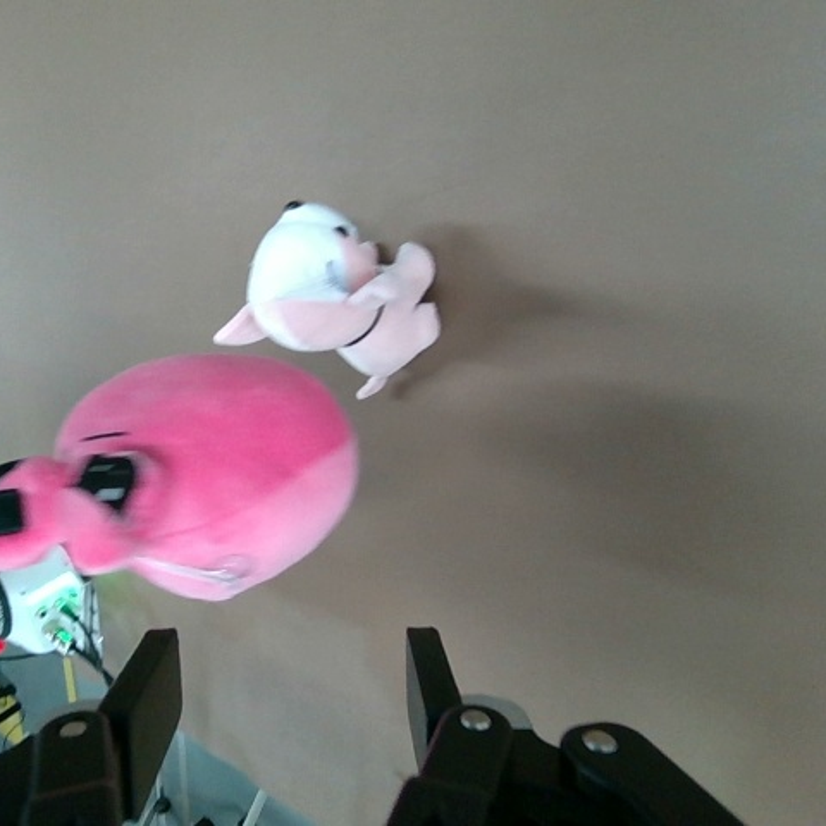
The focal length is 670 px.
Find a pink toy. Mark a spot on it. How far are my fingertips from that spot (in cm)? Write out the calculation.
Where the fingertips would meet: at (290, 658), depth ~ 16.4 cm
Pink toy: at (202, 472), depth ~ 31.2 cm
Forward = object depth - fingertip depth = 31.2 - 16.4 = 14.8 cm
Right of the fingertips ~ -5.1 cm
Down from the fingertips ~ -3.3 cm
Total distance = sqrt(forward**2 + right**2 + down**2) = sqrt(14.8**2 + (-5.1)**2 + (-3.3)**2) = 16.0 cm
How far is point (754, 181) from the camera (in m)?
0.45
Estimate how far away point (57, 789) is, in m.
0.09
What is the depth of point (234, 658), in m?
0.93
